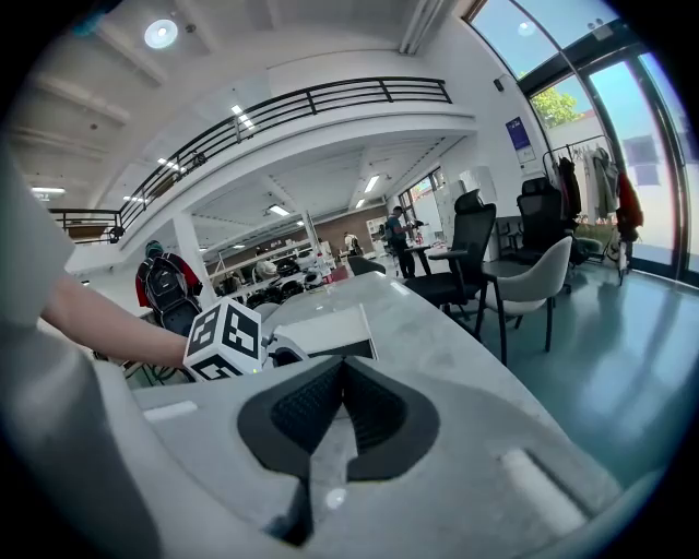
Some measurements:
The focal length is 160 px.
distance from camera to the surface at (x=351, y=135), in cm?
189.5 centimeters

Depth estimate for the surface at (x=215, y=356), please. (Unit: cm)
11.7 centimeters

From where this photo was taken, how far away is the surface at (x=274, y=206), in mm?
3469 millimeters

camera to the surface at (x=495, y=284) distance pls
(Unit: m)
0.654 meters

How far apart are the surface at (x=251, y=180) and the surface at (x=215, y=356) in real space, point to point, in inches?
117.0 inches

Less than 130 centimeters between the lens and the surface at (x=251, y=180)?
No

